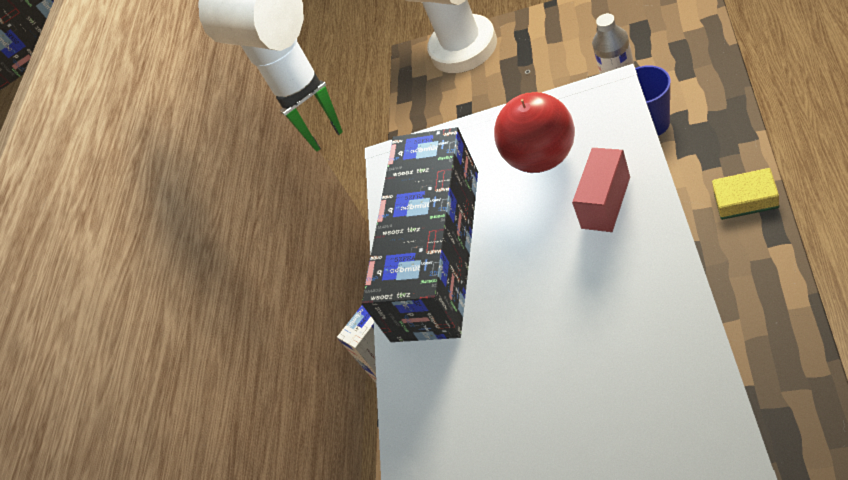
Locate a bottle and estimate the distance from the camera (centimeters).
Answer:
[611,45], 146.5 centimeters

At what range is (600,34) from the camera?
1.467 meters

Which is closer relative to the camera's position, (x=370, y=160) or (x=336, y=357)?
(x=370, y=160)

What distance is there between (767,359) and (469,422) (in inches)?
23.68

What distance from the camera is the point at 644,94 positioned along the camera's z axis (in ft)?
4.817

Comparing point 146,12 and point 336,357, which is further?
point 336,357

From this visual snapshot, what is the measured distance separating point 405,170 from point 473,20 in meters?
0.927

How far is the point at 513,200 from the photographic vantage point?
0.877 m

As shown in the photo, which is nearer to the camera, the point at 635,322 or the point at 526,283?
the point at 635,322

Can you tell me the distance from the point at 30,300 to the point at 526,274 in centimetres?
65.2

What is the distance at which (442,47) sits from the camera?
1734 millimetres

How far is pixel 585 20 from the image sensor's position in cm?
168.9

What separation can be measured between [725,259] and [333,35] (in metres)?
2.000

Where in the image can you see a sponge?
(746,194)

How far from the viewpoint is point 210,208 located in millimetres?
1567

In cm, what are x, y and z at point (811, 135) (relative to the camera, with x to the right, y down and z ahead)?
(93.1, -25.1, 208.4)

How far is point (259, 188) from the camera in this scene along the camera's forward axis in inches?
69.83

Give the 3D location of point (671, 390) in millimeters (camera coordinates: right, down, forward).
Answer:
(201, 122, 705)

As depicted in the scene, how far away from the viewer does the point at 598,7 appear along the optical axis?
5.569ft
